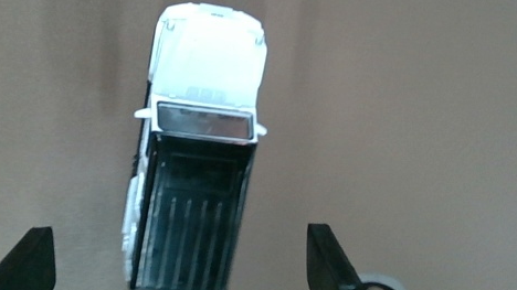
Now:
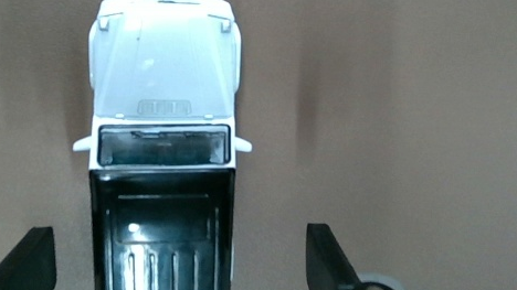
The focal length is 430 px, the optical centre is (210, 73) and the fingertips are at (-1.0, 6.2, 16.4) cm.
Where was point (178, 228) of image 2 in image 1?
[210, 182]
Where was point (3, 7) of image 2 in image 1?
out of view
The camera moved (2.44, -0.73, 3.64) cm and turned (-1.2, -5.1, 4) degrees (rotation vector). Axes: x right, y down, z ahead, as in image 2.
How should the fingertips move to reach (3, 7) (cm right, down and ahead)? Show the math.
Same point in image 1: out of view, so can't triangulate
Estimated depth ≈ 15.9 cm
Right of the camera = (x − centre x) × depth ÷ focal length = (3 − 210) × 15.9 ÷ 430 = -7.7 cm
Down from the camera = (y − centre y) × depth ÷ focal length = (7 − 73) × 15.9 ÷ 430 = -2.4 cm
From the fingertips = (right, down, depth) − fingertips = (-7.7, -2.4, 15.9) − (-1.0, 6.2, 16.4) = (-6.7, -8.6, -0.5) cm
Between the fingers? no
